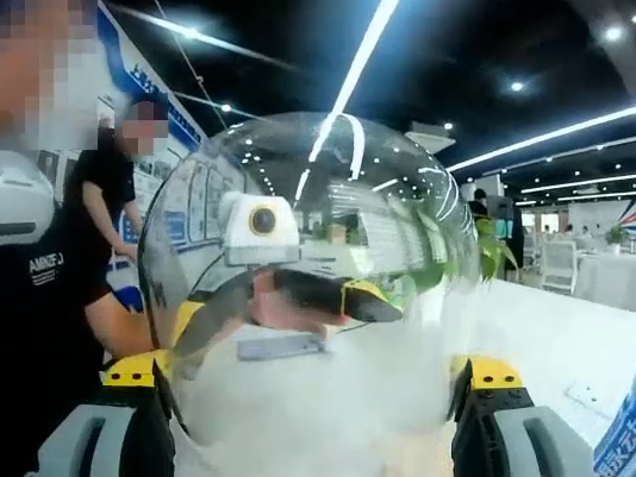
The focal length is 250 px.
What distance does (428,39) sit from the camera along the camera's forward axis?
1.77m

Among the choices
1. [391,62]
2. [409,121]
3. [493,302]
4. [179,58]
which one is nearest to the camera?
[493,302]

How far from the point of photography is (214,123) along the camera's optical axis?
11.734 feet

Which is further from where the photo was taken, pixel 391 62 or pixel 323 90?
pixel 323 90

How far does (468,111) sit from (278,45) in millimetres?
2674

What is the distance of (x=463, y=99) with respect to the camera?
2576 mm

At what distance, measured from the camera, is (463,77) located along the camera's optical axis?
2189 mm

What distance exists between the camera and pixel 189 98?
2604mm

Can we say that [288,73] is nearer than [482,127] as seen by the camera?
Yes

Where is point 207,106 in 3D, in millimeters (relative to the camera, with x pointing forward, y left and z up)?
(3129, 1631, 1968)

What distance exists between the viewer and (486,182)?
3974 mm

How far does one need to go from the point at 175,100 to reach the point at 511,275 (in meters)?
5.24

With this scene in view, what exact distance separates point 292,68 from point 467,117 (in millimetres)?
2551

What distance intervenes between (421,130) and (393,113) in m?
0.52

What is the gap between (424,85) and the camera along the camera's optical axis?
2.52 m

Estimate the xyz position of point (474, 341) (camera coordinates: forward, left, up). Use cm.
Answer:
(44.5, -34.6, -22.9)

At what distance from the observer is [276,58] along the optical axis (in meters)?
2.25
